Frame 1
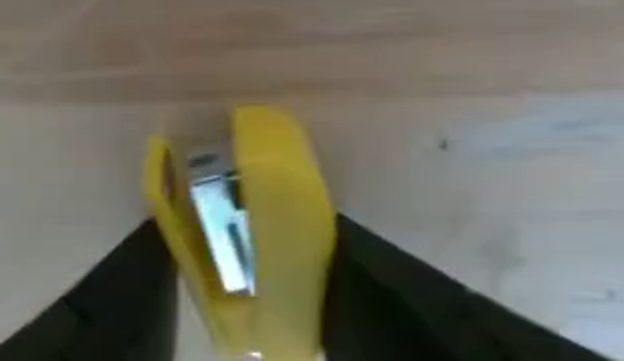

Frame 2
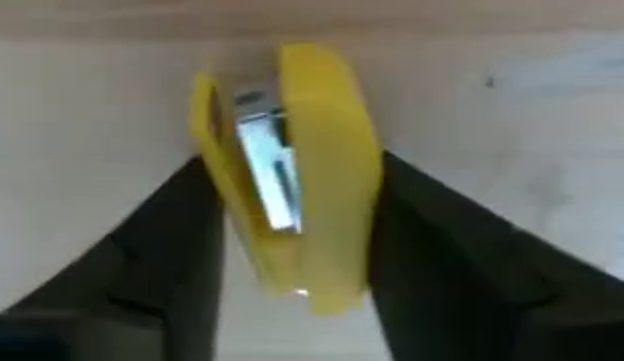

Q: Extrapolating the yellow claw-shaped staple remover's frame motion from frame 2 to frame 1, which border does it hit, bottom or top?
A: bottom
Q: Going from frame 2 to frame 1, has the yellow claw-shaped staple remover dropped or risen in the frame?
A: dropped
